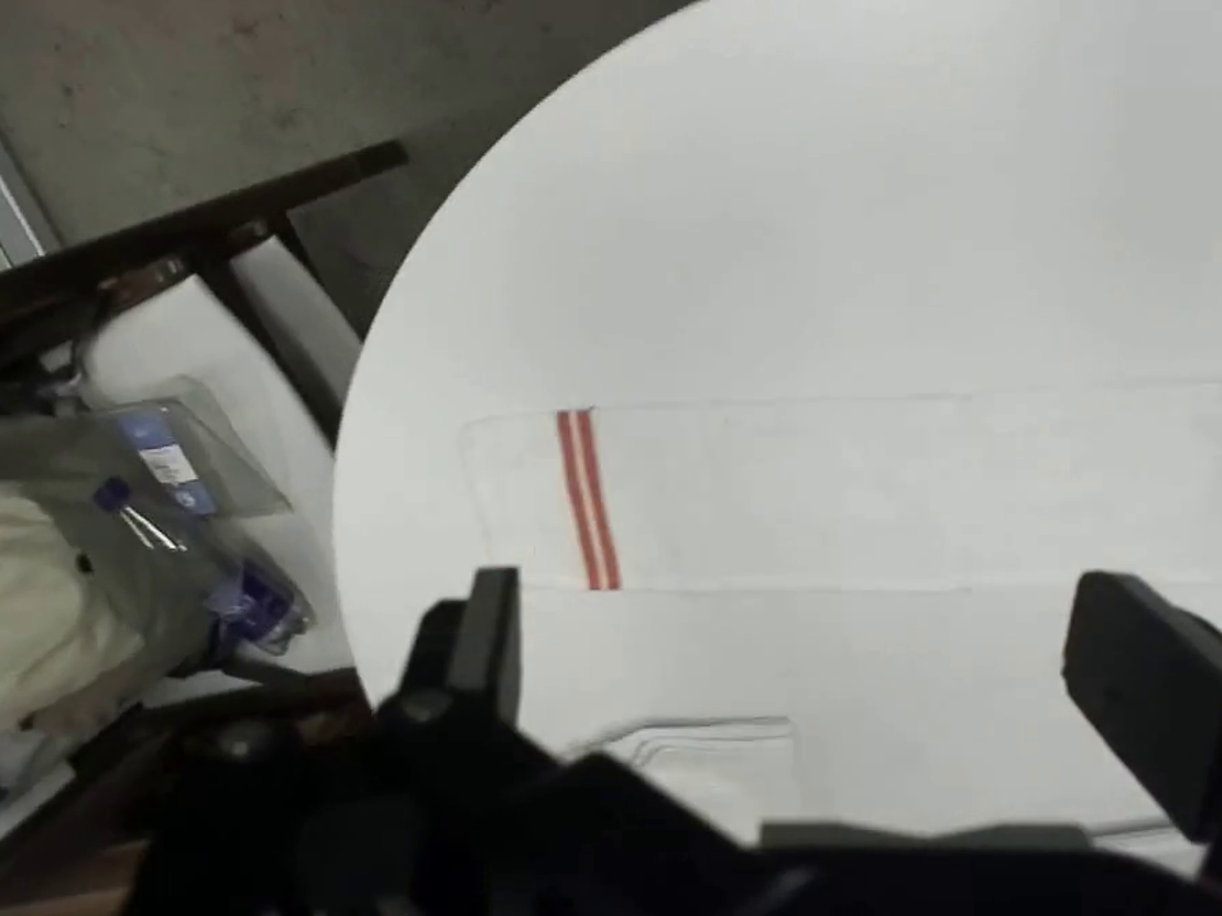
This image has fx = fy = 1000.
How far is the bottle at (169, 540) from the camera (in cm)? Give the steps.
Physical span: about 22.4 cm
Endpoints: (99, 487), (295, 636)
Apparent span = sqrt((295 - 99)^2 + (636 - 487)^2) = 246 px
Depth = focal length * physical span / apparent span = 1000 * 22.4 / 246 = 91.1 cm
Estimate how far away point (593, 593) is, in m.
0.757
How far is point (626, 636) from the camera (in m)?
0.766
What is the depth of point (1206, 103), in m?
0.539
